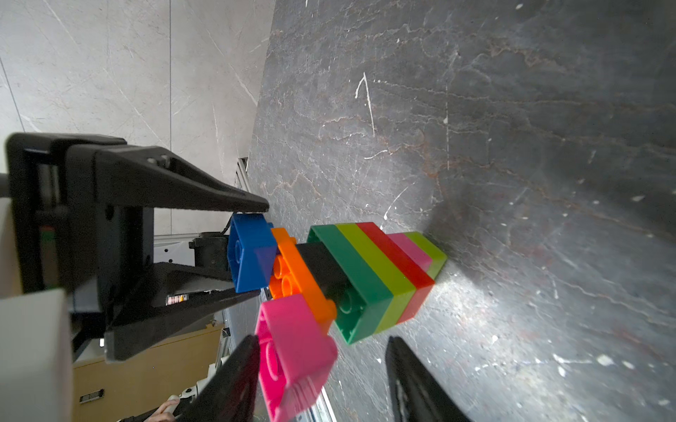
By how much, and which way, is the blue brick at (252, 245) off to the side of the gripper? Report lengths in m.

left: 0.042 m

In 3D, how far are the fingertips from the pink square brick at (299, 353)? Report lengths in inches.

0.6 in

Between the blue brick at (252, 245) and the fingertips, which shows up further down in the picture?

the fingertips

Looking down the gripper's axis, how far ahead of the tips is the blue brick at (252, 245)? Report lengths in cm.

4.6 cm

